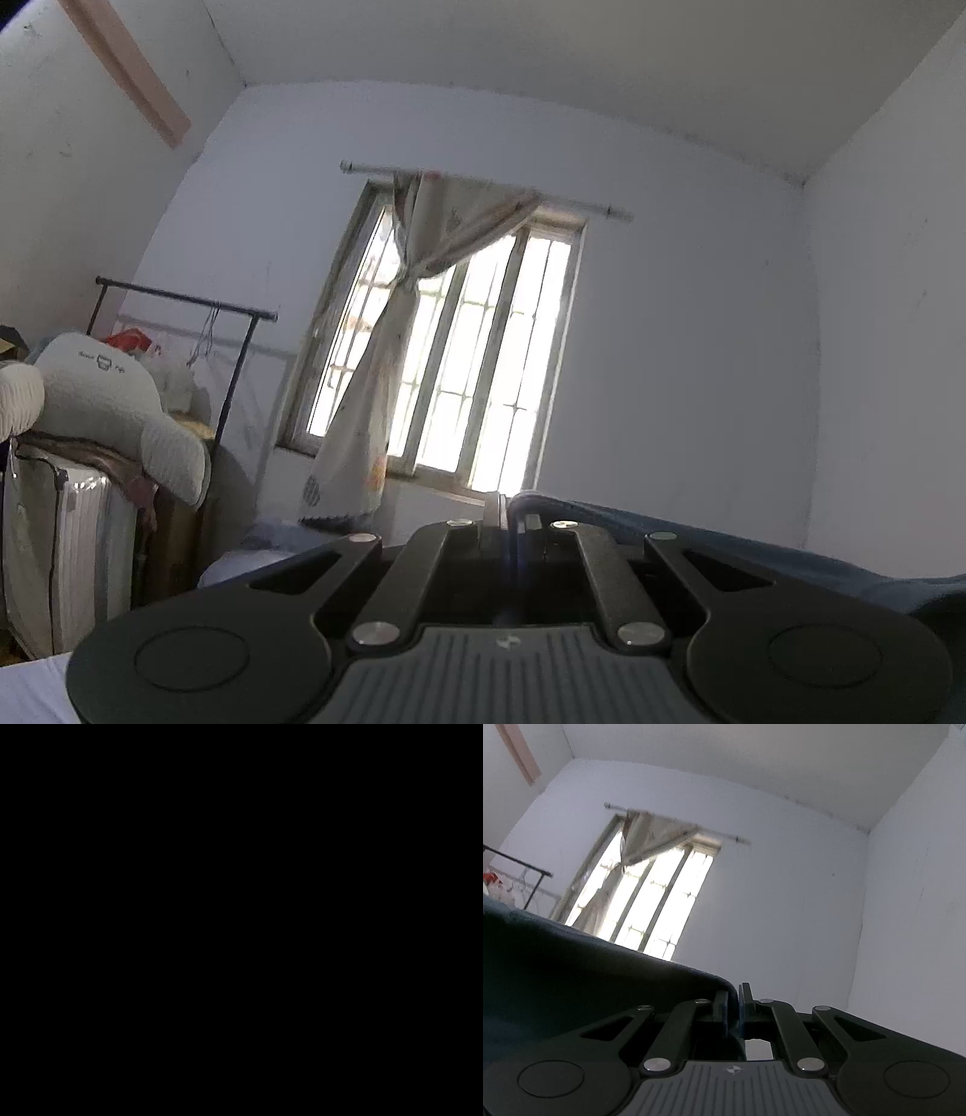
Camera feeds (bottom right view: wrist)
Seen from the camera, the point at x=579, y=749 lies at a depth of 7 feet.
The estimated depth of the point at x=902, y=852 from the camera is 5 feet.
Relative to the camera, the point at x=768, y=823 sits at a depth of 6 feet.
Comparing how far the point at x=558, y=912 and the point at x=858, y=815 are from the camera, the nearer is the point at x=558, y=912.
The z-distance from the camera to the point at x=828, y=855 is 6 feet.
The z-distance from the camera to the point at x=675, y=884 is 6 feet.
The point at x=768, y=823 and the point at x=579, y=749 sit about 7 feet from each other.
